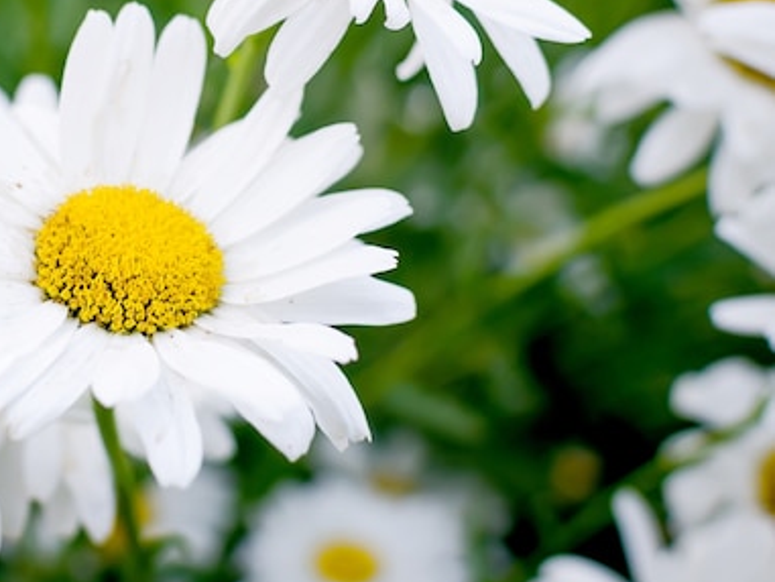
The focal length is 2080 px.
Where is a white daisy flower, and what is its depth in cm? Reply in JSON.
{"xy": [131, 253], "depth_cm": 21.1}
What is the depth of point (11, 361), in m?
0.198
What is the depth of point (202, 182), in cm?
22.6
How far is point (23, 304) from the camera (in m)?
0.208
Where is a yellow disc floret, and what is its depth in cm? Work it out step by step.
Location: (129, 261)
Opposite edges: (37, 239), (220, 283)
Size in the image = √((220 - 37)² + (283 - 239)²) = 188 px
True size ≈ 1.9 cm
Distance from the camera = focal length × true size / size in the image = 2080 × 1.9 / 188 = 21.0 cm
